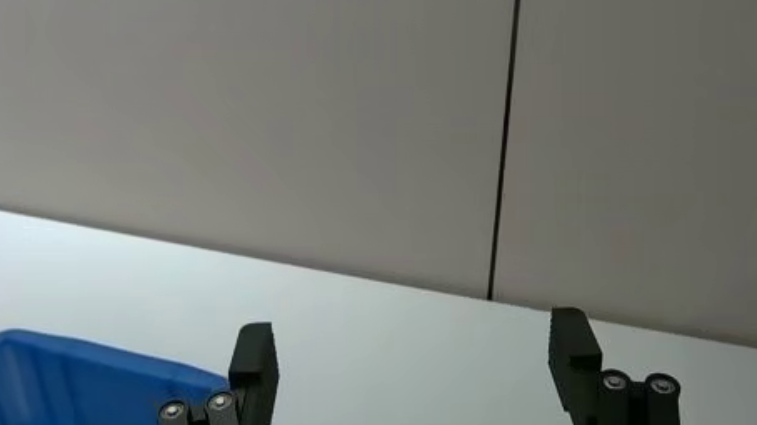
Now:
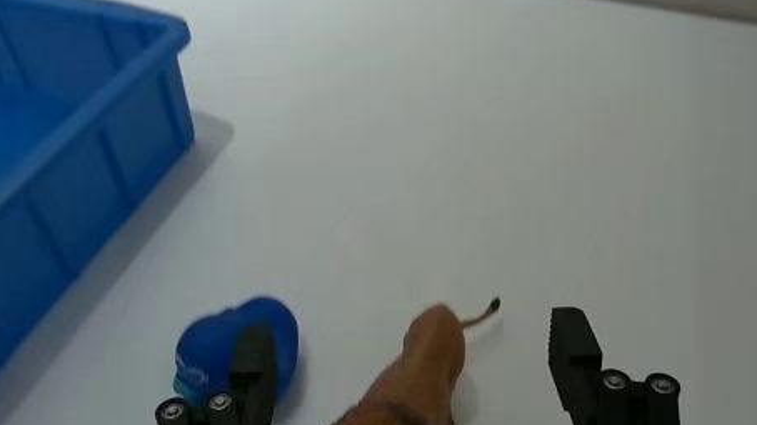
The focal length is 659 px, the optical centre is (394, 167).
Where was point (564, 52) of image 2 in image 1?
hidden
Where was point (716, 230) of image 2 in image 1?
out of view
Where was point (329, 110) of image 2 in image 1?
out of view
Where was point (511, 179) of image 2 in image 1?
out of view
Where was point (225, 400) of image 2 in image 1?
on the gripper
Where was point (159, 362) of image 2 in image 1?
out of view
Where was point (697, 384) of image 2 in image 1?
out of view
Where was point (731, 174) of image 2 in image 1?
out of view
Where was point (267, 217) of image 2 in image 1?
out of view
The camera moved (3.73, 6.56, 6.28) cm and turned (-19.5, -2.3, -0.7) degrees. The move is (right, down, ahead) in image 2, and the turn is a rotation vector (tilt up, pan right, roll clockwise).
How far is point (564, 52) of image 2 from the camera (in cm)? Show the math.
In image 1: hidden, so can't triangulate
Depth by eye ≈ 43.4 cm
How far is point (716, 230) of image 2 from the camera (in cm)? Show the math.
In image 1: out of view, so can't triangulate
Depth by eye ≈ 31.9 cm
